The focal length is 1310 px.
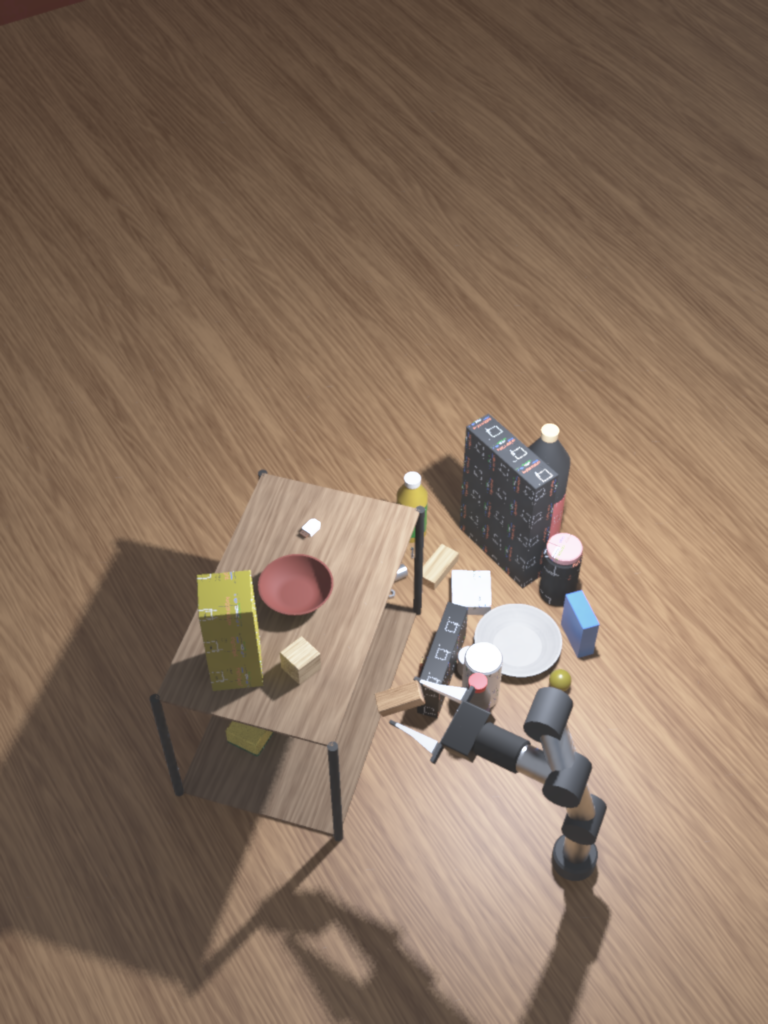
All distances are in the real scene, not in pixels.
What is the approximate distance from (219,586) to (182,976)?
0.62 meters

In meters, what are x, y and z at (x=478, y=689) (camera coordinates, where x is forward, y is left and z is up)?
(2.155, -0.155, -0.291)

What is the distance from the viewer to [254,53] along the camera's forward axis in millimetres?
3622

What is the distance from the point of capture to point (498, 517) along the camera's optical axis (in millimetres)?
2401

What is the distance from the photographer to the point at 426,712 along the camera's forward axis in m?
2.28

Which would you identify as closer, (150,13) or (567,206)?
(567,206)

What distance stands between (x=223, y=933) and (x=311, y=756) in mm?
331

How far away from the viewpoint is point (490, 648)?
2235 millimetres

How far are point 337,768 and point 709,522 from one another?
1.00m

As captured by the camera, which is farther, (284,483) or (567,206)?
(567,206)

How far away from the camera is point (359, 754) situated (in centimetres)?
223.8

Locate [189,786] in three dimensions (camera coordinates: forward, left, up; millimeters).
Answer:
(2201, 326, -460)

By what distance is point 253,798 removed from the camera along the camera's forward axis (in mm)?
2186

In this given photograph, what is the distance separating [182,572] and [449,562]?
50.6 cm

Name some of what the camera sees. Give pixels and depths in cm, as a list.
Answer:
- box (230, 630): 186.0 cm

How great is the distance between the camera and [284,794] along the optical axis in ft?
7.19

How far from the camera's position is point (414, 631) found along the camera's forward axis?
94.66 inches

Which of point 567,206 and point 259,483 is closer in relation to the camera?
point 259,483
